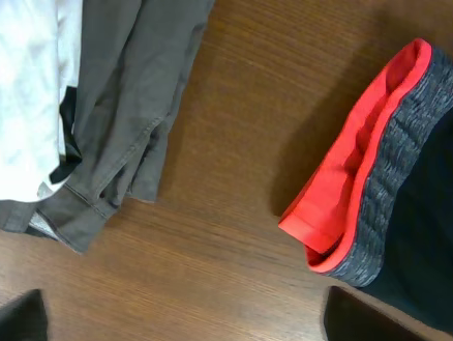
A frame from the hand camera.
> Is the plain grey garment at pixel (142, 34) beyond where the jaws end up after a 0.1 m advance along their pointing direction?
yes
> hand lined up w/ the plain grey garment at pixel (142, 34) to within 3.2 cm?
no
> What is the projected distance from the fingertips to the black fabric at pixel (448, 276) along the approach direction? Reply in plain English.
Along where the gripper points, the separation between its tips and the black fabric at pixel (448, 276) is 164 mm.
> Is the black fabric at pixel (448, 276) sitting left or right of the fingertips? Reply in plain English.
In this image, the black fabric at pixel (448, 276) sits on the gripper's right.
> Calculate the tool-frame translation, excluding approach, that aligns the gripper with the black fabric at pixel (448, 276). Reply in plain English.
The alignment correction needed for the black fabric at pixel (448, 276) in the gripper's frame is 236 mm right and 132 mm down.
